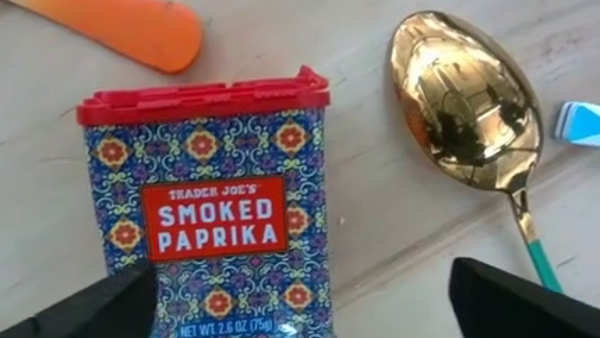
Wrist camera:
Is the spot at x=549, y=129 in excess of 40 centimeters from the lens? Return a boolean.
False
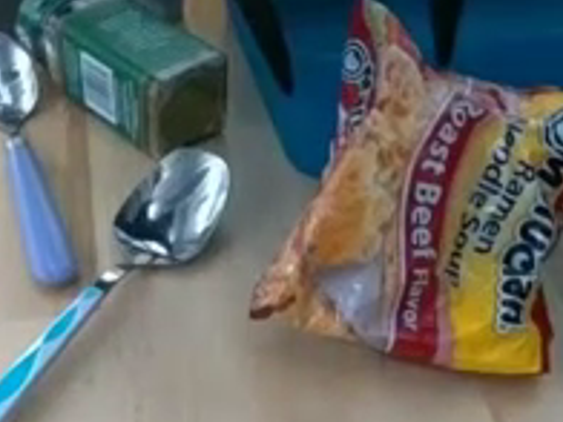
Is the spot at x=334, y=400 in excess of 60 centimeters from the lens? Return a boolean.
False
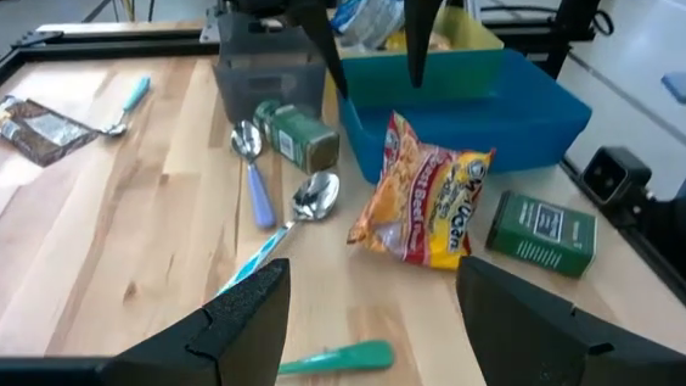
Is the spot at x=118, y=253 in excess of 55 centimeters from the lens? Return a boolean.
False
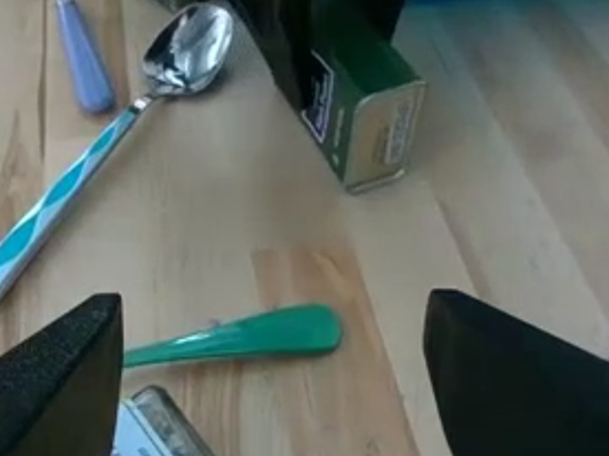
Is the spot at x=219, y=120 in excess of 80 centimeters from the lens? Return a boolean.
False
